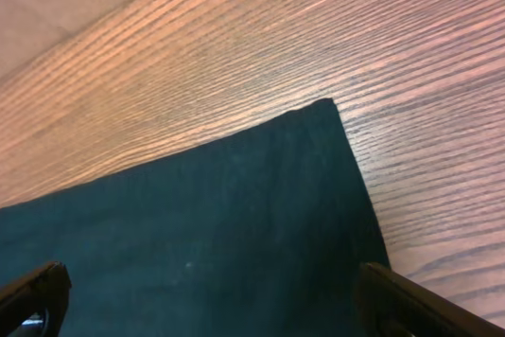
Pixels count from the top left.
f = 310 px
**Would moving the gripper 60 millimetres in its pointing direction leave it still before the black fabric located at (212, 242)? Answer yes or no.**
Yes.

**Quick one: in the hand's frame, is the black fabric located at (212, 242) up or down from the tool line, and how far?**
69 millimetres down.

